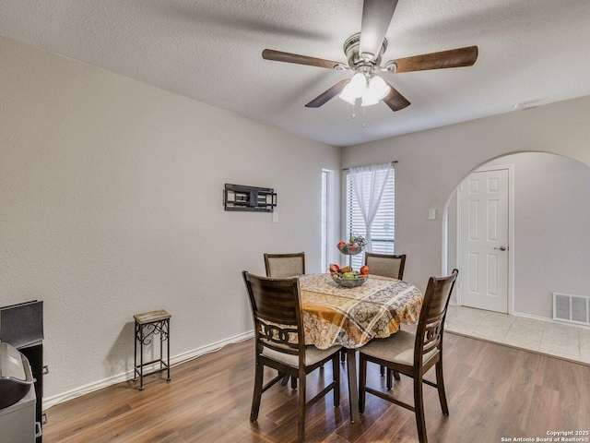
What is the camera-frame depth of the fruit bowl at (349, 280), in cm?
216.8
